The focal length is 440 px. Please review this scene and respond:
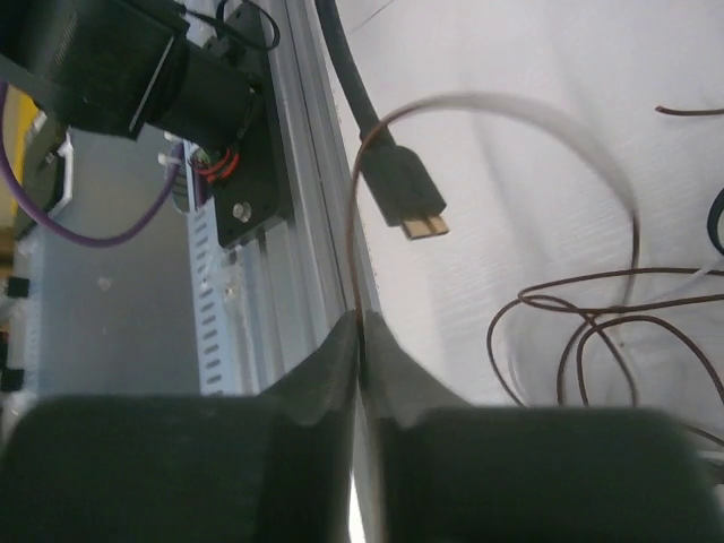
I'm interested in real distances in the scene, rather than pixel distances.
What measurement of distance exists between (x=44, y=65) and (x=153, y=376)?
24.0 centimetres

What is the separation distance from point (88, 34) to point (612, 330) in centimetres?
27.7

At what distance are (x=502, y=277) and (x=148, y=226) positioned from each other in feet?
1.13

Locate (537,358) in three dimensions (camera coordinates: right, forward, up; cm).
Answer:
(7.3, 18.4, -3.4)

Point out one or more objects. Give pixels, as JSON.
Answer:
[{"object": "thin wire", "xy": [351, 226]}]

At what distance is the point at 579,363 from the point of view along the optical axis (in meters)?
0.17

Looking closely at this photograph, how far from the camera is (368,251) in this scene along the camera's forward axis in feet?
0.81

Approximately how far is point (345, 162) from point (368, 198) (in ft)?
0.10

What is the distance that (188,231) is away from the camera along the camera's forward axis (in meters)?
0.37

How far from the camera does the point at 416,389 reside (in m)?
0.08

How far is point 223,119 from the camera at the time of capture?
296 millimetres

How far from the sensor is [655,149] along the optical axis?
0.555 ft

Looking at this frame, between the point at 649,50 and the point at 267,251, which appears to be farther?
the point at 267,251

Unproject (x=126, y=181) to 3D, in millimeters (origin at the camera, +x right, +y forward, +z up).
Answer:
(-248, 458, 100)

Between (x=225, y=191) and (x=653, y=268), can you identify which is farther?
(x=225, y=191)

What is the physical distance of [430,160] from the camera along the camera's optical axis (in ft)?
0.76

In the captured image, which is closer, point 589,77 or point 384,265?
point 589,77

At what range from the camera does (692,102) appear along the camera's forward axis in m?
0.16
